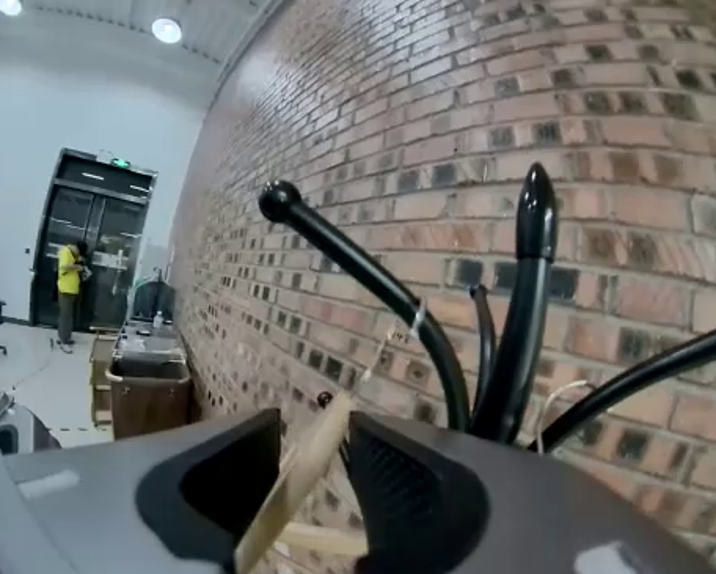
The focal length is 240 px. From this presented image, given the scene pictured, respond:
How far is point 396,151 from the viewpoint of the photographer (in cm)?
49.0

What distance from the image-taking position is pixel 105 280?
8.861 feet

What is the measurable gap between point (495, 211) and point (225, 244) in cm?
121.4

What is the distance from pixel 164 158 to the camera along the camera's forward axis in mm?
3060

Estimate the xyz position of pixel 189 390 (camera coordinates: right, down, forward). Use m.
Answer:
(-0.846, 0.534, 0.958)

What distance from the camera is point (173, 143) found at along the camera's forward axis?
122.55 inches

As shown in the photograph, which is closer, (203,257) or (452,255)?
(452,255)

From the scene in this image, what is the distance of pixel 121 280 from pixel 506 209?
4.970 m

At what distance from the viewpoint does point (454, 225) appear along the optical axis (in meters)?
0.390

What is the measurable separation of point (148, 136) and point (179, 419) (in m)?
4.674

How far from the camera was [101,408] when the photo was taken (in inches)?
50.18

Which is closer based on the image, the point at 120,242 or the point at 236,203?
the point at 236,203

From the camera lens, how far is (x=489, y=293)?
342 mm

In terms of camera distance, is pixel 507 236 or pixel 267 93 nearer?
pixel 507 236

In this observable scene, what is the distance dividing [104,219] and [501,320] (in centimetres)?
506.6

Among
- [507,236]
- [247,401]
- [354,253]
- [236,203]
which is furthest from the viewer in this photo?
[236,203]

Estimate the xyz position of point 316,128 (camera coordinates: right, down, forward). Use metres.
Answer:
(-0.122, -0.539, 0.720)

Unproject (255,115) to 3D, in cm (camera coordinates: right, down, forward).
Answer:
(-60.2, -110.1, 123.9)

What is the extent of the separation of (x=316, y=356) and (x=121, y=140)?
197.67 inches

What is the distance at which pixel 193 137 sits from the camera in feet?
10.915

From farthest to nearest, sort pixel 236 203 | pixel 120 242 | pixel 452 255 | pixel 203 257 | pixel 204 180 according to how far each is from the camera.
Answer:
pixel 120 242 > pixel 204 180 > pixel 203 257 > pixel 236 203 > pixel 452 255

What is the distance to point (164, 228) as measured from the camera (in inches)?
128.68

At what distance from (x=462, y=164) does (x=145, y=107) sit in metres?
5.277
